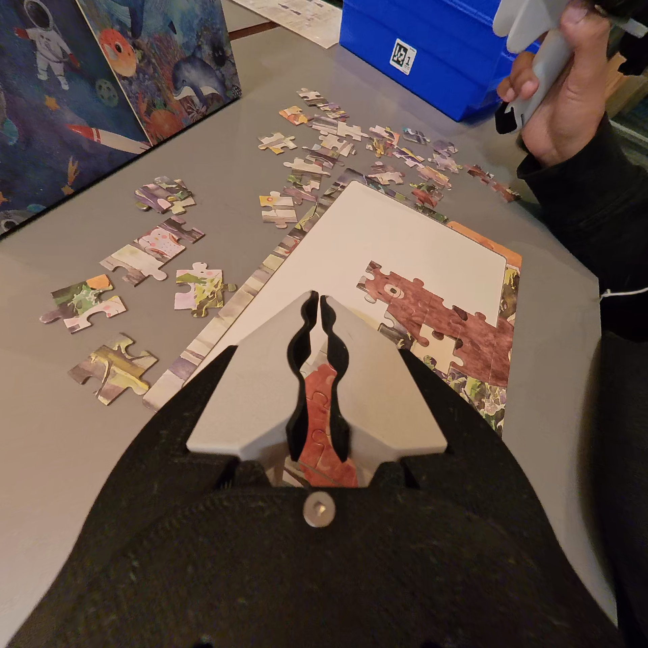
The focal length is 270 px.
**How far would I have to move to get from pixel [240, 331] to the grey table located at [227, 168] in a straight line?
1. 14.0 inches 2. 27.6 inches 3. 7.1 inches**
3

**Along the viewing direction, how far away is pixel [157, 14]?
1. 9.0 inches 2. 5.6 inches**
1

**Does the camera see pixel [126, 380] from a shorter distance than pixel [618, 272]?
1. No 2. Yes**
2

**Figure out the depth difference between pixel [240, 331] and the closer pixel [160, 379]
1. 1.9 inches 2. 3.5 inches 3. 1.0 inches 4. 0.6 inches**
3

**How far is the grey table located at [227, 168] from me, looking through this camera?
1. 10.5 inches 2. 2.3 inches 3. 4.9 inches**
1

